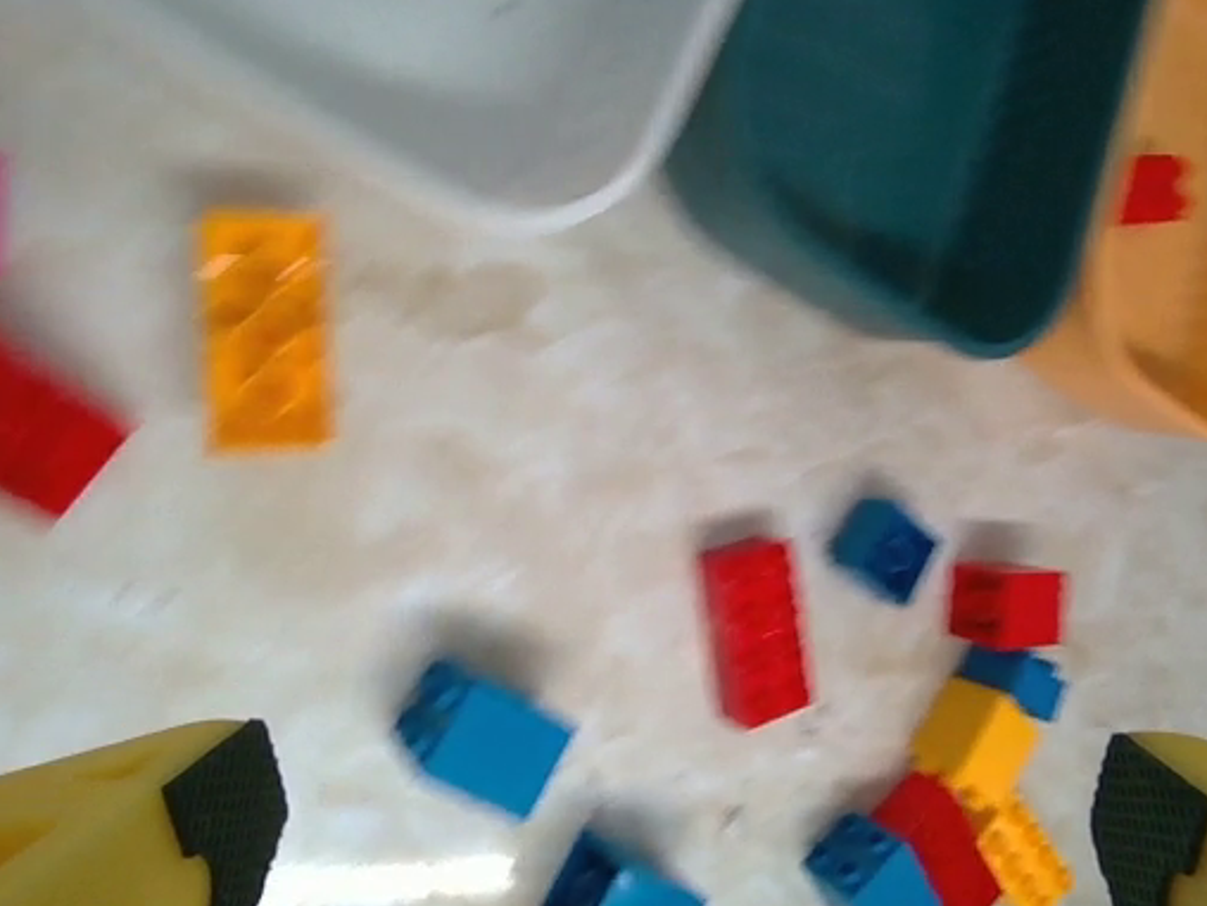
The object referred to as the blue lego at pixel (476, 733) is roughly 1.9 inches long.
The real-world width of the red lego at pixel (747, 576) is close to 1.2 inches.
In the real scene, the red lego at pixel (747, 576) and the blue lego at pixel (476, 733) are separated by 4.3 inches, point to point.
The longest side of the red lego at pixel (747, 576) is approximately 2.6 inches.
